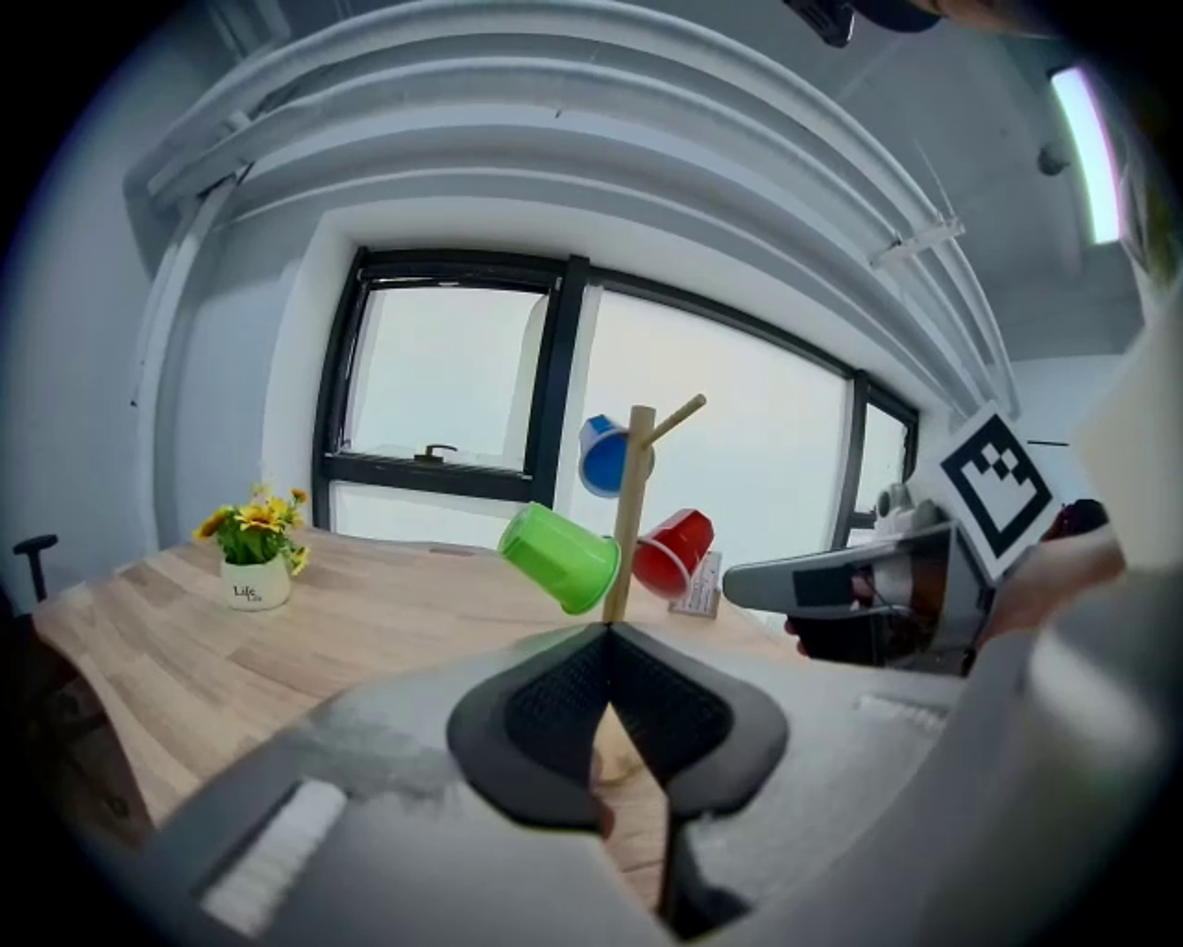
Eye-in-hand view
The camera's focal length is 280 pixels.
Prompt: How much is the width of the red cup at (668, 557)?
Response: 5.4 centimeters

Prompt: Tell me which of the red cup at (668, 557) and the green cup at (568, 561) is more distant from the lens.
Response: the red cup

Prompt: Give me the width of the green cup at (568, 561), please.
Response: 5.3 centimeters

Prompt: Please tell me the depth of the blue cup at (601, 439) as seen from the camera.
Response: 24.6 centimeters

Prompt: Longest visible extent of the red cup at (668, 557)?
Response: 8.5 centimeters

